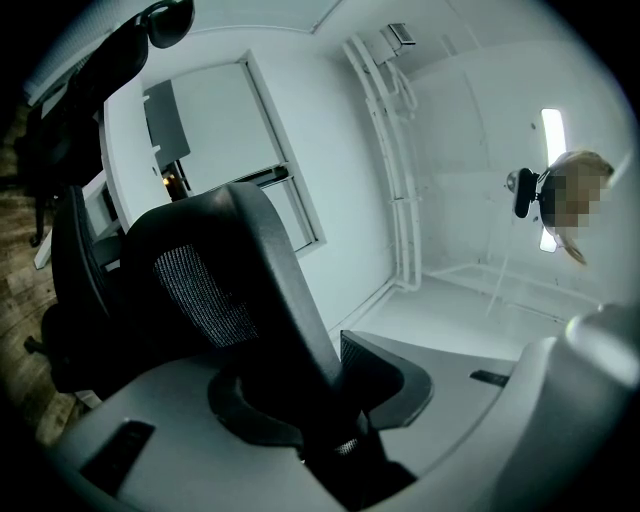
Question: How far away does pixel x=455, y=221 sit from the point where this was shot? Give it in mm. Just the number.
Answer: 1713

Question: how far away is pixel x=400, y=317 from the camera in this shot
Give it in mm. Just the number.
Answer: 1930

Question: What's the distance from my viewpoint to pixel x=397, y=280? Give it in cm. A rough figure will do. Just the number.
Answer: 216

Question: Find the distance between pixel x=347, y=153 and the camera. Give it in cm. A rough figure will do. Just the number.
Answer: 140

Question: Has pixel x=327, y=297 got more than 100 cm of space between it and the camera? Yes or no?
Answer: Yes

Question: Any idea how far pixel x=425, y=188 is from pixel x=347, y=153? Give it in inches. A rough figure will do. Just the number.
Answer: 51

